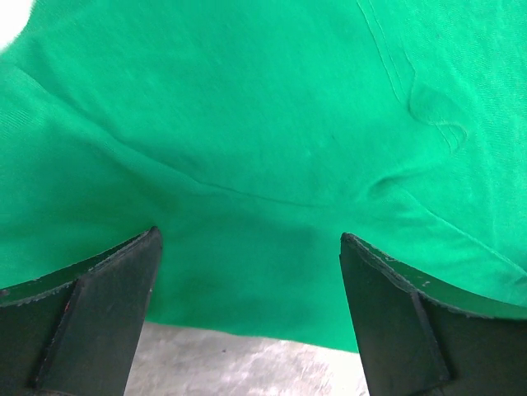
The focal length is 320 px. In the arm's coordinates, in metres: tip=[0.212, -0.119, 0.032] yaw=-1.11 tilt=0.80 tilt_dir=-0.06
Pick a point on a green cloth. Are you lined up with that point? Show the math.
Green cloth: at (260, 129)
Going straight down, the gripper lands at: (231, 225)
Offset right in the picture: about 0.016 m
Offset up in the picture: about 0.049 m
Picture right, in the arm's axes = (cos(yaw), sin(yaw)) = (cos(-1.11), sin(-1.11)) = (0.445, -0.896)
Picture up, in the arm's axes = (-sin(yaw), cos(yaw)) = (0.896, 0.445)
Move = offset right * picture right + offset up * picture up = 0.016 * (0.445, -0.896) + 0.049 * (0.896, 0.445) = (0.051, 0.007) m
New position = tip + move = (0.212, -0.119) + (0.051, 0.007) = (0.263, -0.112) m
Length of the move = sqrt(0.051^2 + 0.007^2) = 0.051 m
Lined up (within 0.02 m)? 0.051 >= 0.02, so no
